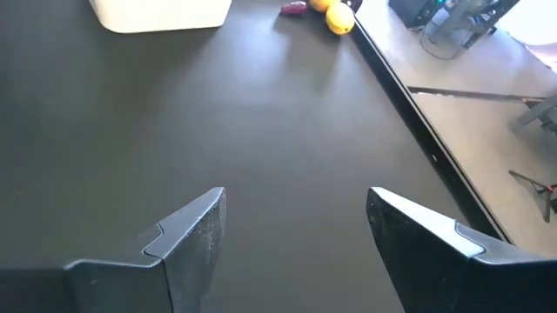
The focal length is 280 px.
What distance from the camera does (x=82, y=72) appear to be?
0.319 meters

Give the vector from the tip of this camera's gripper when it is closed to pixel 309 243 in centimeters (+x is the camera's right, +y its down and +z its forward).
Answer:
(2.2, 7.2, 19.1)

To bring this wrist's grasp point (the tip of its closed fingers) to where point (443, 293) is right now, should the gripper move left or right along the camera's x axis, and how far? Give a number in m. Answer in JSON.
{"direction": "right", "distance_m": 0.029}

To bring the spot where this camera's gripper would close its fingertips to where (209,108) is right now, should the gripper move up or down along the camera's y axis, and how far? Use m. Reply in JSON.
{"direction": "up", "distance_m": 0.080}

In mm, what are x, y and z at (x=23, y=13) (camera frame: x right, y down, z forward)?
(-305, -173, 337)

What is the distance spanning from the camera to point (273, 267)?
0.273m

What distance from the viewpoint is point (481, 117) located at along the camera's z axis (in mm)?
2307

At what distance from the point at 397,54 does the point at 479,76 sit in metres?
0.999

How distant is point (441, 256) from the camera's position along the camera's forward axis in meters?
0.067

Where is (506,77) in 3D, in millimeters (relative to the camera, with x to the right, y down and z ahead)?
(2412, -845, 2966)

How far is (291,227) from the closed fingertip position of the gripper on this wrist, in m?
0.201

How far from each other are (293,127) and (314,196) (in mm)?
103

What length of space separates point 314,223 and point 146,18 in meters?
0.339

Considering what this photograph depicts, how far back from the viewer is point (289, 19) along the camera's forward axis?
54.0 centimetres

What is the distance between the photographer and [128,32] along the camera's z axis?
37.5cm

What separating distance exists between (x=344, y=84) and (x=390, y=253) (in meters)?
0.426

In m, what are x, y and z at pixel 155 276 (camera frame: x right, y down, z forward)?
(-0.025, 0.024, 0.056)

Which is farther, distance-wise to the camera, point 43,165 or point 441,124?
point 441,124

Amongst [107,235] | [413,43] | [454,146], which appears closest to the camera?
[107,235]

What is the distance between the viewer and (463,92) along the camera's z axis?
8.080 feet

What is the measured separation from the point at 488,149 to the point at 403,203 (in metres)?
2.509

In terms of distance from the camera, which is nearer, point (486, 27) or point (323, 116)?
point (323, 116)

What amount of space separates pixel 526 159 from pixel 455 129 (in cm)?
66.9

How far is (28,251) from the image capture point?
21.5cm

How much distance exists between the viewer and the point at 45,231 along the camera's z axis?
0.226m

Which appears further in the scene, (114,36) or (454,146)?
(454,146)

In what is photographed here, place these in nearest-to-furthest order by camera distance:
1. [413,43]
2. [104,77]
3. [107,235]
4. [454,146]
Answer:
[107,235]
[104,77]
[454,146]
[413,43]
